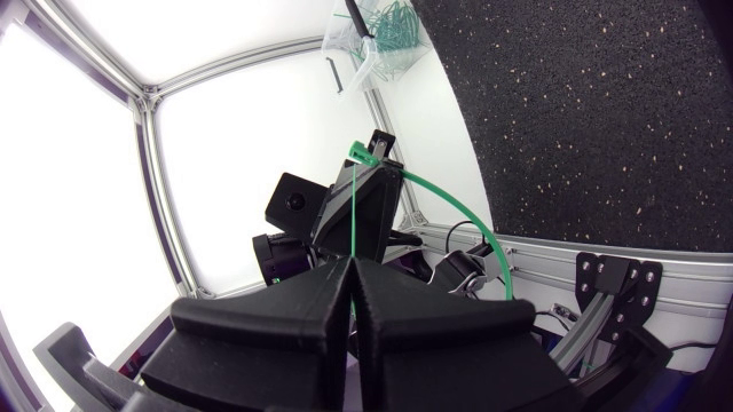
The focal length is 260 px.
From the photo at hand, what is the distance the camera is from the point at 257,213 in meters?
0.748

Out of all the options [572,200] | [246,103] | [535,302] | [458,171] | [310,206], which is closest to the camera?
[310,206]

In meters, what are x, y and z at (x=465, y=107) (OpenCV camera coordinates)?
(0.219, -0.172, 0.468)

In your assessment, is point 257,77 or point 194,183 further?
point 257,77

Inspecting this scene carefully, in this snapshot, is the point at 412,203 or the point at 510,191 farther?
the point at 412,203

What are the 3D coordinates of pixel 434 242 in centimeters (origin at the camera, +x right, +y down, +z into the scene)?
(23.1, 14.4, 73.3)

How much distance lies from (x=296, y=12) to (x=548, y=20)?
648 millimetres

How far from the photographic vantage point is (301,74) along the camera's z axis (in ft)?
2.590

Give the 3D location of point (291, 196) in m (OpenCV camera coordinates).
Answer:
(-0.055, 0.003, 0.219)

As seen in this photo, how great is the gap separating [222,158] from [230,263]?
326 millimetres

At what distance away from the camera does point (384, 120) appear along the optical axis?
826mm

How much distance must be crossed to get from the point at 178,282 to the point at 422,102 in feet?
2.845

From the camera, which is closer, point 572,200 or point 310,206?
point 310,206

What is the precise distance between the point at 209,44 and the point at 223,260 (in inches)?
25.93

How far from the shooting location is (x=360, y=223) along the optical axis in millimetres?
167

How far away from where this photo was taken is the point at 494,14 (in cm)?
30.3

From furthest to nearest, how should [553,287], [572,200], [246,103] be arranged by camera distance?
[246,103], [553,287], [572,200]

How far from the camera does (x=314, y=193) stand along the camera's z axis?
22.0cm

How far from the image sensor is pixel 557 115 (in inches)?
11.07

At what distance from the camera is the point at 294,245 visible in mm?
269

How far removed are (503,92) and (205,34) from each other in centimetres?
73.7

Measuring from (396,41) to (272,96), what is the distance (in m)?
0.443

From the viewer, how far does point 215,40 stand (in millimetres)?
581
